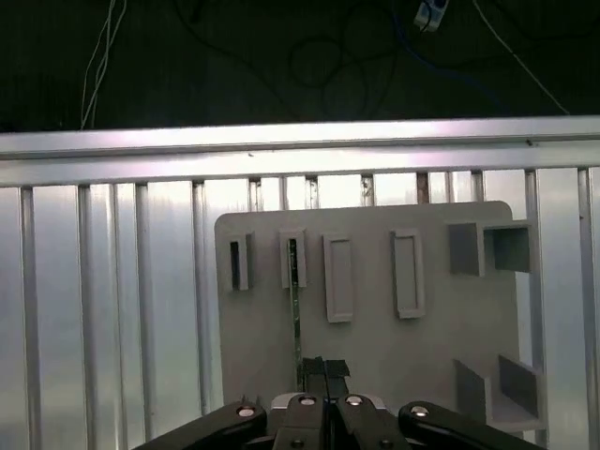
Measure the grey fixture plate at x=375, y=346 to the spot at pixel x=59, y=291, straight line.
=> 22.3 cm
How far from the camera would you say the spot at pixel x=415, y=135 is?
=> 26.4 cm
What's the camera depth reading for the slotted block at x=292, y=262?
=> 23.4 cm
